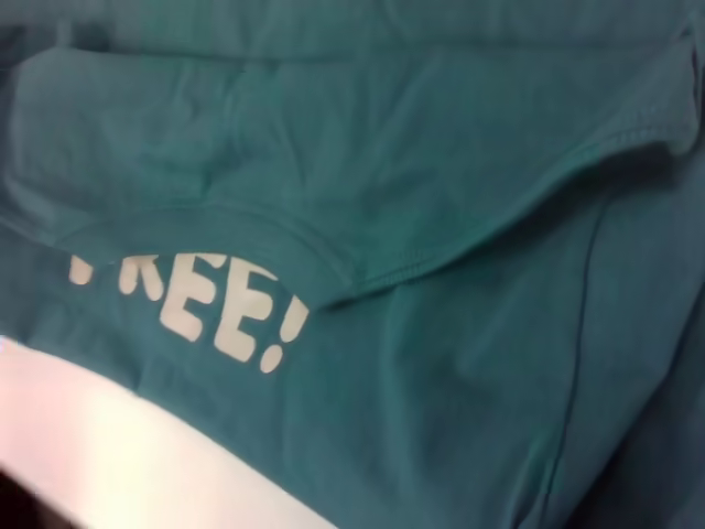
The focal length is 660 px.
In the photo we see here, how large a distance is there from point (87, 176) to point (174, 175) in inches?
2.90

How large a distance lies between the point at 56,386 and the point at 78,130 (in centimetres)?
15.5

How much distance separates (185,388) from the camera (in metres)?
0.344

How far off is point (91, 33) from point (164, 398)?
229 millimetres

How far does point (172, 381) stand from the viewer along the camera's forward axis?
350 mm

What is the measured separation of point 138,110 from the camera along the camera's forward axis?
37.5cm

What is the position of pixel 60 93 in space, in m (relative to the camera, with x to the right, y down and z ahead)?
(-0.180, -0.104, 0.404)

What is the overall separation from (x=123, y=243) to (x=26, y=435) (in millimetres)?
150

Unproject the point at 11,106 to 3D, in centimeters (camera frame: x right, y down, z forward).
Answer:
(-22.2, -10.3, 42.9)

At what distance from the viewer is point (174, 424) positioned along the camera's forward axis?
352 millimetres

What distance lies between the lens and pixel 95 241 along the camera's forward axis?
0.389m

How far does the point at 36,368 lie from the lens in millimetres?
422

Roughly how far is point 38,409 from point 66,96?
19.3cm

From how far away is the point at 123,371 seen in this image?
14.57 inches

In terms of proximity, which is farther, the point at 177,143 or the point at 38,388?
the point at 38,388

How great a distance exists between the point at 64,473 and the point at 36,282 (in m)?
0.118

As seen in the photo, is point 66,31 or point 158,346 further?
point 66,31

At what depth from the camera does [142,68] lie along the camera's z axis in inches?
14.85

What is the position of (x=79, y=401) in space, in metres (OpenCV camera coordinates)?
(-0.164, 0.079, 0.396)

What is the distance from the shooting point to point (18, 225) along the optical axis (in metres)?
0.424
